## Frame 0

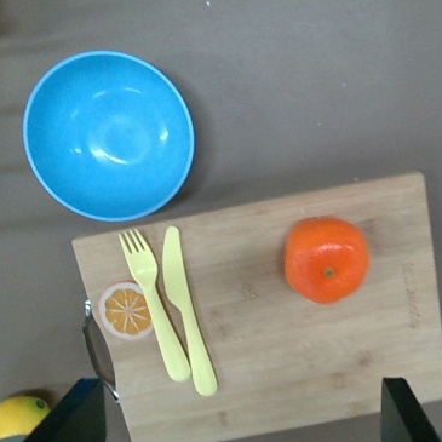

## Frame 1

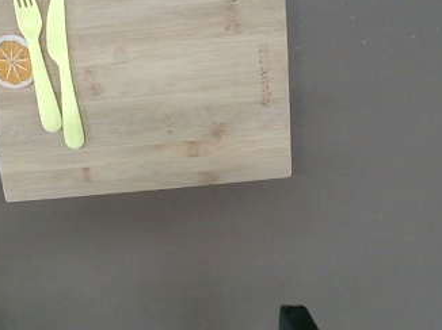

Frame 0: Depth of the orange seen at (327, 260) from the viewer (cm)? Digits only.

38.6

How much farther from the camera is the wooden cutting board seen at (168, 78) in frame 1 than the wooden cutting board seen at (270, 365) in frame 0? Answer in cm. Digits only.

10.5

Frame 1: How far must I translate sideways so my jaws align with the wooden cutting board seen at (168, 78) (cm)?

2.0 right

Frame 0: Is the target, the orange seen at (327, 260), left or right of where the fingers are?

right

